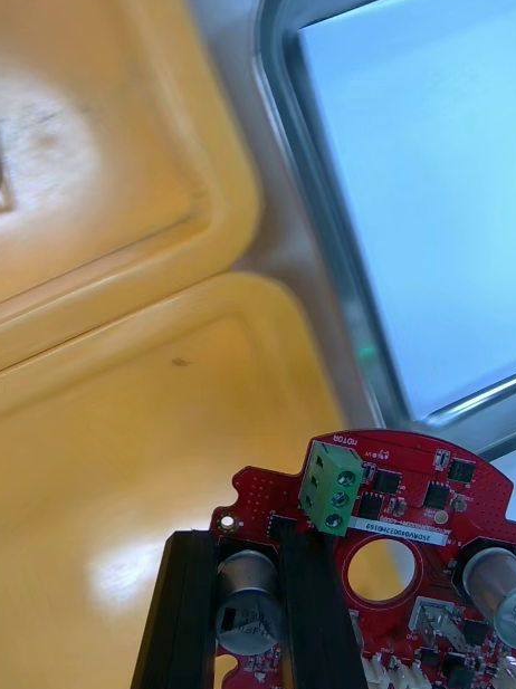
what's the real distance the point at (379, 159) to the point at (334, 312) 0.080 m
what's the real distance the point at (217, 116) to the point at (94, 398) 0.151 m
what's the real distance the point at (420, 292) to the point at (199, 334) 0.122 m
how far away is the point at (217, 116) from the camera in this shot 0.198 m
depth of the point at (199, 334) 0.228 m
